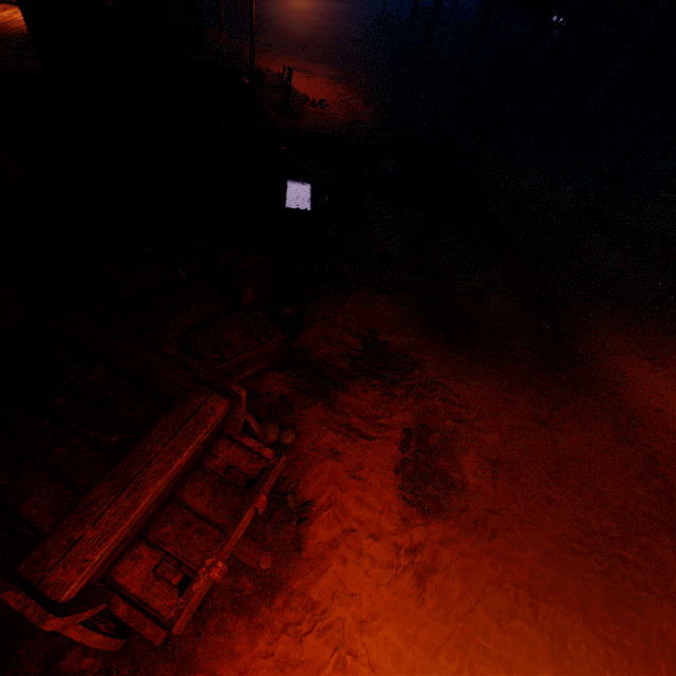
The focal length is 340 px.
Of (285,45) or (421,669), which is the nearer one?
(421,669)

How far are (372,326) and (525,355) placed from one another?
2761mm

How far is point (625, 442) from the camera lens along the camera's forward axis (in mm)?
5137

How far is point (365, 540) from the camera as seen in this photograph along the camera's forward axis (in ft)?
11.9

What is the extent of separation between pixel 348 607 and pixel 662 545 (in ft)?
13.5

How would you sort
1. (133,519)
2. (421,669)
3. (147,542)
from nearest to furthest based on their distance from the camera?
(133,519) < (147,542) < (421,669)

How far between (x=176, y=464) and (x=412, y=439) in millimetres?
3029

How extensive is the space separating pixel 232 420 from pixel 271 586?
168 centimetres

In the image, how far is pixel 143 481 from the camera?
2271mm

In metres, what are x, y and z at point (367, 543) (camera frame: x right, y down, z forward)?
(0.31, 2.21, 3.63)

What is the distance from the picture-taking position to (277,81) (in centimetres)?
1207

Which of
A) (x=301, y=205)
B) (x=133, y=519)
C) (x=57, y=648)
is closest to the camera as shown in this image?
(x=133, y=519)

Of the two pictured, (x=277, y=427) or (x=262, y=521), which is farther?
(x=277, y=427)

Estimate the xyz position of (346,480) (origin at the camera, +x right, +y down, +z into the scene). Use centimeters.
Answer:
(11, 169, 403)

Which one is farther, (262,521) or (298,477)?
(298,477)

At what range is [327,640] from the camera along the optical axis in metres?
3.11

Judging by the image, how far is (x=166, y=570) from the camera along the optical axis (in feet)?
7.95

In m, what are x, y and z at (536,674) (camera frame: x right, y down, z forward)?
(1.90, 3.22, 3.24)

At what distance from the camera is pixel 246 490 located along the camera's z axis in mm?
2863

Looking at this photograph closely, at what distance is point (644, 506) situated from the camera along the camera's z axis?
4.52m

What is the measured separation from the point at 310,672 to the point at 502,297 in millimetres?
6448

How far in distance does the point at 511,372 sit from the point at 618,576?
2786mm

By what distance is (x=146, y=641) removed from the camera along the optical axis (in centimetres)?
283
